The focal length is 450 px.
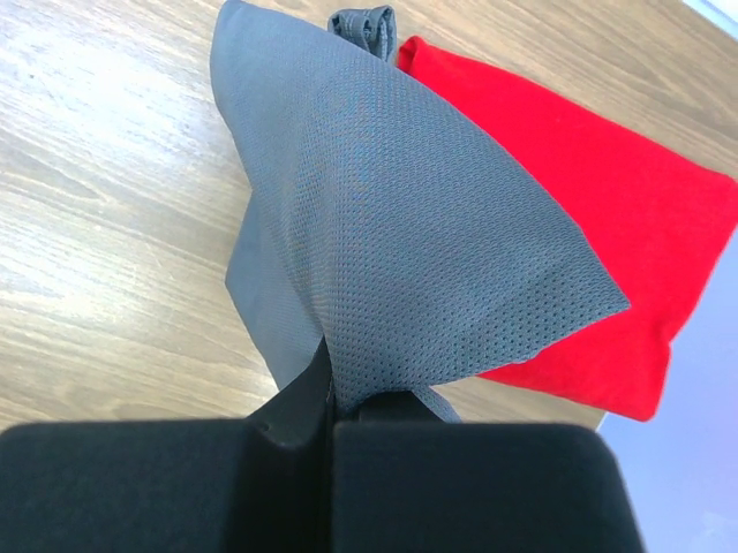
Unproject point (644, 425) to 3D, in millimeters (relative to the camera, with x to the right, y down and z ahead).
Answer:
(229, 124, 377)

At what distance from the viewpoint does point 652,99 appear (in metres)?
0.337

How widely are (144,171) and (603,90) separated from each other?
329 mm

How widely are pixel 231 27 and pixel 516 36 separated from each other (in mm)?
207

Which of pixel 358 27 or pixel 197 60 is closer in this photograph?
pixel 358 27

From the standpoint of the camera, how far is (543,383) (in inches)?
13.24

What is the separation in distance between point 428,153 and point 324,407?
7.1cm

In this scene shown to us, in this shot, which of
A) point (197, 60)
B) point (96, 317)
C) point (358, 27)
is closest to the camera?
point (358, 27)

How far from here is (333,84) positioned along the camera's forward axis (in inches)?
5.46

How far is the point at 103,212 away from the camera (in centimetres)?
29.6

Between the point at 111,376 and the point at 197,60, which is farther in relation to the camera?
the point at 111,376

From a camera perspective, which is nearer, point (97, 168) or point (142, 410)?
point (97, 168)

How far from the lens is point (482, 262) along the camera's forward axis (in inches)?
4.10

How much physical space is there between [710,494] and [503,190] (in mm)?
341

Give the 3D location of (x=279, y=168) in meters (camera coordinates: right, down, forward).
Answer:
(-0.030, -0.036, 0.146)

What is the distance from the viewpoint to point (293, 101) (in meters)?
0.149

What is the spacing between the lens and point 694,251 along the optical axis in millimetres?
342

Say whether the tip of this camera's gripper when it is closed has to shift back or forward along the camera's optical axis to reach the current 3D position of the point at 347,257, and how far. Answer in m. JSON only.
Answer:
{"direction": "back", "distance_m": 0.041}

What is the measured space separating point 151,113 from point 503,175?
10.13 inches

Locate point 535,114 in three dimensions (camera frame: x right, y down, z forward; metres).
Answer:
(0.111, -0.112, 0.306)

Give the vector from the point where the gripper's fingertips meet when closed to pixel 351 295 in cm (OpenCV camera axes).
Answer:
(0.1, -1.6, -4.6)

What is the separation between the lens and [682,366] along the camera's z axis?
37.7cm

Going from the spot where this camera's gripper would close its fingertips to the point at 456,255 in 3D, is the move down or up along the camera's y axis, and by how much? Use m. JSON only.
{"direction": "up", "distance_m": 0.025}

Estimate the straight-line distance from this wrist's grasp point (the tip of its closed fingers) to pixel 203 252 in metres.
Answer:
0.200

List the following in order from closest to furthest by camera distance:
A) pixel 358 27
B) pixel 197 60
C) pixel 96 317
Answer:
pixel 358 27 → pixel 197 60 → pixel 96 317

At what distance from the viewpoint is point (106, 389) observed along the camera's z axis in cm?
32.0
